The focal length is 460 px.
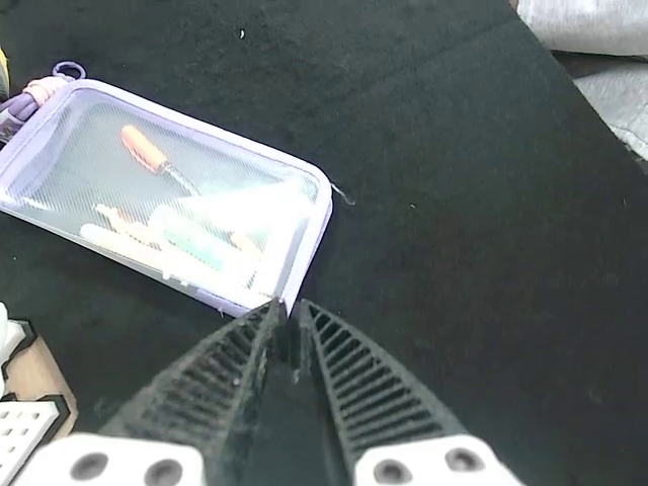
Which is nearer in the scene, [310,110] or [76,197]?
[76,197]

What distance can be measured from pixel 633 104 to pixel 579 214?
20.4cm

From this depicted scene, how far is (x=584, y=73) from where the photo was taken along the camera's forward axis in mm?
551

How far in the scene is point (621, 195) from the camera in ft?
1.33

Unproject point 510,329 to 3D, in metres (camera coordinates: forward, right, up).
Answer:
(0.355, 0.148, -0.071)

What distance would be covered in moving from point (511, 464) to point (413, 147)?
252 mm

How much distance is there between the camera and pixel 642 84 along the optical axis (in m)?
0.50

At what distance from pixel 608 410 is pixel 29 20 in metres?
0.55

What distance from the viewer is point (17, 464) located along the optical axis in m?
0.27

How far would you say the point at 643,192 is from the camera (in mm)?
410

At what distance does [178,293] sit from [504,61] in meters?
0.36

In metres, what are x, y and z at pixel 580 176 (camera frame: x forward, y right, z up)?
(0.406, 0.231, 0.054)

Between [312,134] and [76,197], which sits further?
[312,134]

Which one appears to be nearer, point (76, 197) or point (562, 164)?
point (76, 197)

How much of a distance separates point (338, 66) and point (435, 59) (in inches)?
3.65

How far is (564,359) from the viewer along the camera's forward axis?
0.35 metres

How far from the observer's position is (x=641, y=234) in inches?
15.60

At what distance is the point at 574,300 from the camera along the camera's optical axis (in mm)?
369

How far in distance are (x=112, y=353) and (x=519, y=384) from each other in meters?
0.29

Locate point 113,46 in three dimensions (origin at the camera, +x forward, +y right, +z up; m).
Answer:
(0.384, -0.170, 0.159)

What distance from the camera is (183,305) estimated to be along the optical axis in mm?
324
